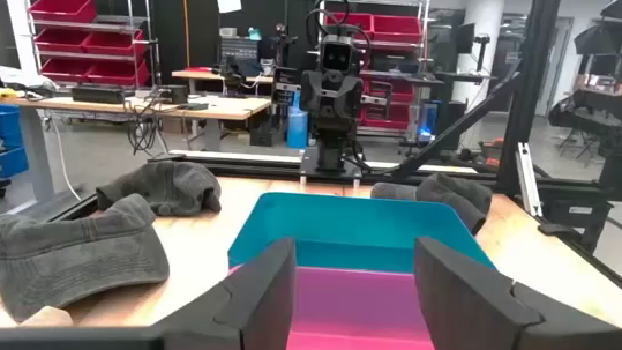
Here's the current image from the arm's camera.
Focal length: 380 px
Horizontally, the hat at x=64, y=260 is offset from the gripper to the left.
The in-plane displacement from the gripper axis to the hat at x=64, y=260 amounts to 27.2 cm to the left and 13.8 cm down.
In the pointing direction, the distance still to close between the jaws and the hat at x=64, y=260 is 22.9 cm.
